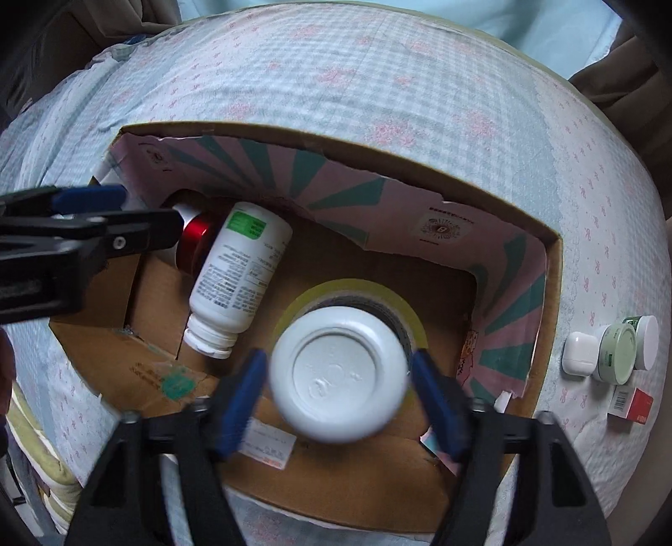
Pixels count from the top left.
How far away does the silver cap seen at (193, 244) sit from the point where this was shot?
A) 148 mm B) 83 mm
A) 148 mm

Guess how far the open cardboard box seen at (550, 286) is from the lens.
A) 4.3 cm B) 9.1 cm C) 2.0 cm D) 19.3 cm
B) 9.1 cm

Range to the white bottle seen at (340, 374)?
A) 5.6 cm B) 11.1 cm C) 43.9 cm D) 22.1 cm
B) 11.1 cm

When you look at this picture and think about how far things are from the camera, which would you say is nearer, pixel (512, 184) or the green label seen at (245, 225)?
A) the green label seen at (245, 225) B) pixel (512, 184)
A) the green label seen at (245, 225)

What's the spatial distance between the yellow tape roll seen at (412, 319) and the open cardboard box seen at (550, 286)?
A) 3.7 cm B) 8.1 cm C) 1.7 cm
B) 8.1 cm

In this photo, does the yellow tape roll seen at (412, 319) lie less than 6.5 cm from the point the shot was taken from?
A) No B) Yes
A) No

